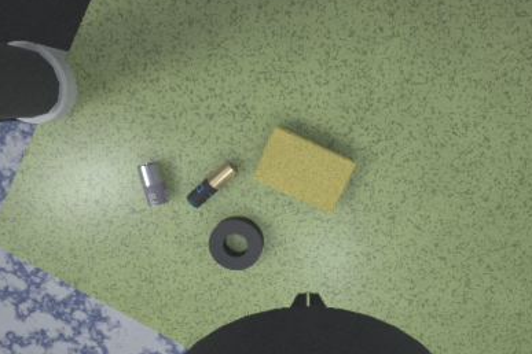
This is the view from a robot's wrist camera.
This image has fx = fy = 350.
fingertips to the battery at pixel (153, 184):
34 cm
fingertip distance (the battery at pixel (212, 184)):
32 cm
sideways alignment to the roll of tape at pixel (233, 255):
10 cm to the left
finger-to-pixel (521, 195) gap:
41 cm
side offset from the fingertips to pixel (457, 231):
19 cm to the right
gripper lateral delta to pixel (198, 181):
14 cm to the left
